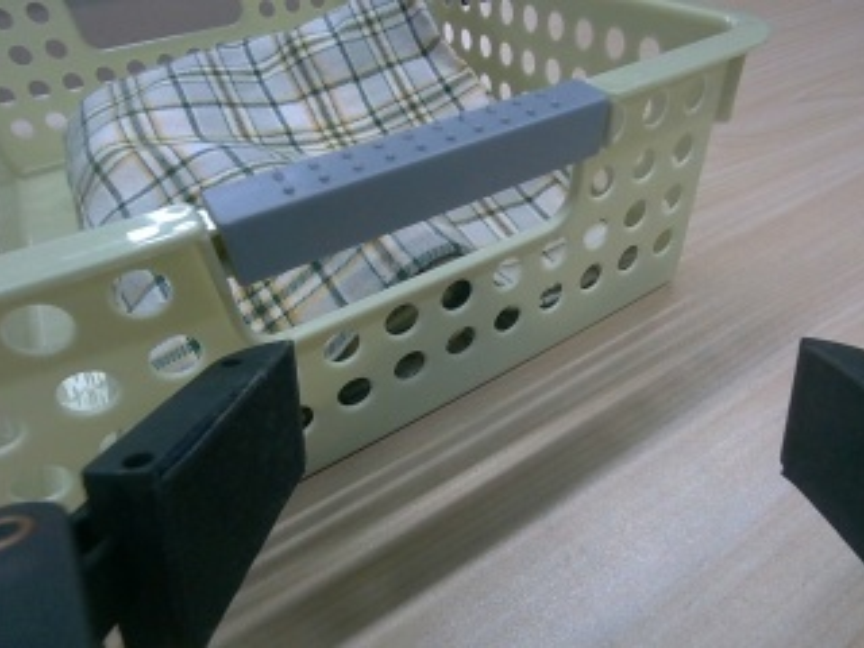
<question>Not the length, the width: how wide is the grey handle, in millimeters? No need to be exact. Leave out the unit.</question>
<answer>15</answer>
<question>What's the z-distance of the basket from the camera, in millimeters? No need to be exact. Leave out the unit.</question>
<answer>94</answer>
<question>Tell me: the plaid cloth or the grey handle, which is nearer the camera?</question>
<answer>grey handle</answer>
